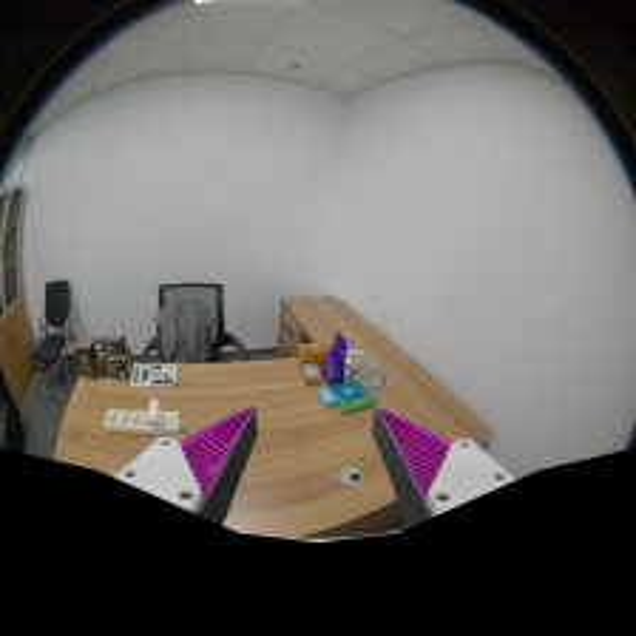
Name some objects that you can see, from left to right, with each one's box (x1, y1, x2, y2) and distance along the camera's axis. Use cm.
1. white power strip: [105, 409, 179, 434]; 58.1 cm
2. black chair: [142, 284, 250, 363]; 138.5 cm
3. gray backpack: [156, 301, 213, 363]; 119.7 cm
4. wooden cabinet: [278, 301, 312, 358]; 161.1 cm
5. orange cardboard box: [298, 344, 329, 366]; 102.5 cm
6. blue packet: [315, 389, 338, 409]; 85.4 cm
7. purple bag: [321, 332, 346, 386]; 93.9 cm
8. green packet: [329, 378, 378, 412]; 86.6 cm

